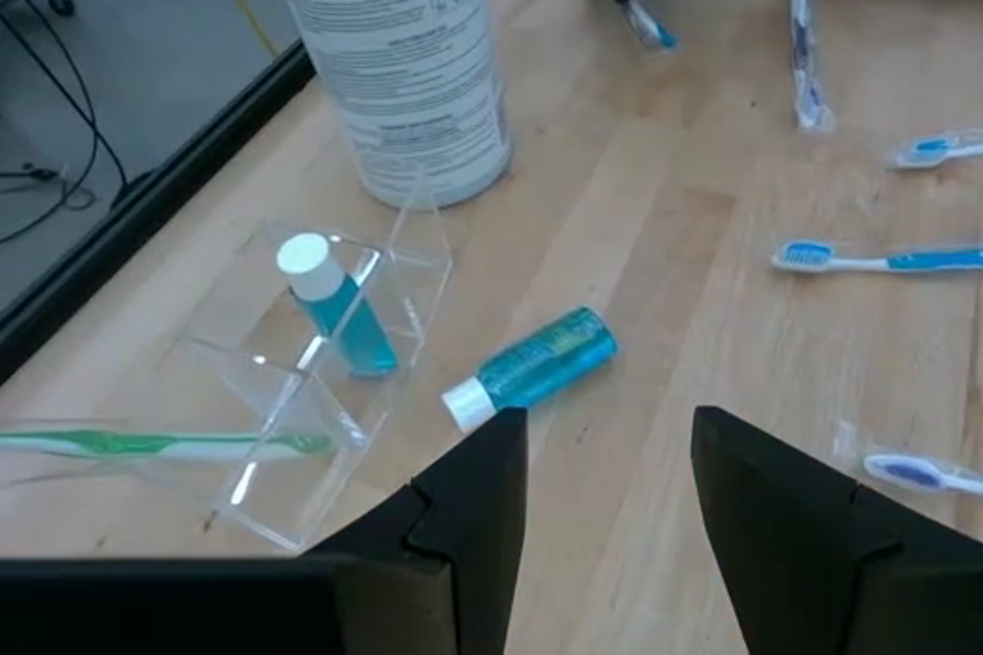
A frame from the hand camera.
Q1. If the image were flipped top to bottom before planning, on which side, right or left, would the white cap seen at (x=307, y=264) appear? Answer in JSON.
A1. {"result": "left"}

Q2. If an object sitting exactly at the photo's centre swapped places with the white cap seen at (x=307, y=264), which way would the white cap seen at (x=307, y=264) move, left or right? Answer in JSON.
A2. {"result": "right"}

